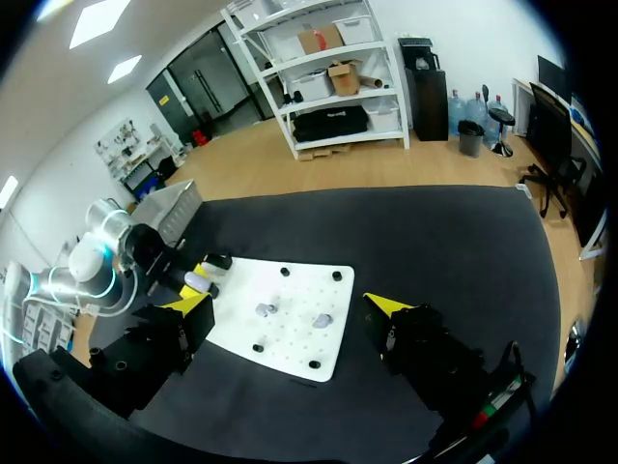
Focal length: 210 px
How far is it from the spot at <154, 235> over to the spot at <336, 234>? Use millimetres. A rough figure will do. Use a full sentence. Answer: The Euclidean distance from the spot at <154, 235> to the spot at <336, 234> measures 315 millimeters.
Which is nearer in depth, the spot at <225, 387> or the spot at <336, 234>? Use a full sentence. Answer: In the depth comparison of the spot at <225, 387> and the spot at <336, 234>, the closer one is the spot at <225, 387>.
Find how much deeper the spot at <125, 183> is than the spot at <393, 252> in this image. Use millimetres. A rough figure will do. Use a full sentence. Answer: The spot at <125, 183> is more remote from the camera than the spot at <393, 252> by 2444 millimeters.
